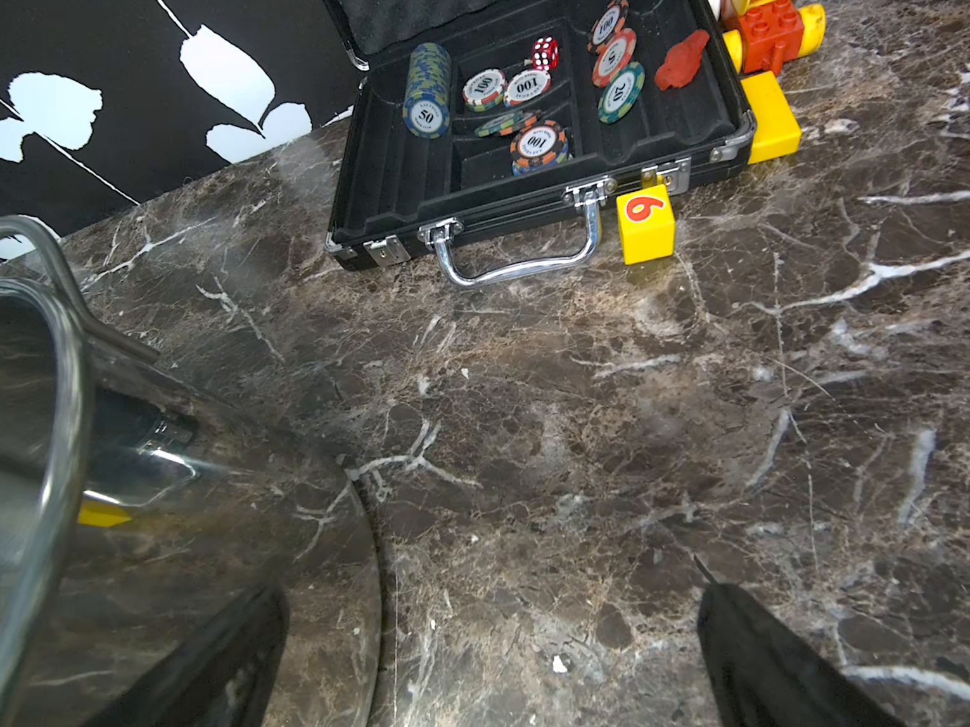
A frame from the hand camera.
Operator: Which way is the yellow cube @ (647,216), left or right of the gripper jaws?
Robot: Right
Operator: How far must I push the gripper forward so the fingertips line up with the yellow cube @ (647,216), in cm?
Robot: 18.1 cm
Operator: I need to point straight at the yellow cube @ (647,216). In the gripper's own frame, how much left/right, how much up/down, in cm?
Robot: 8.6 cm right; 4.8 cm up
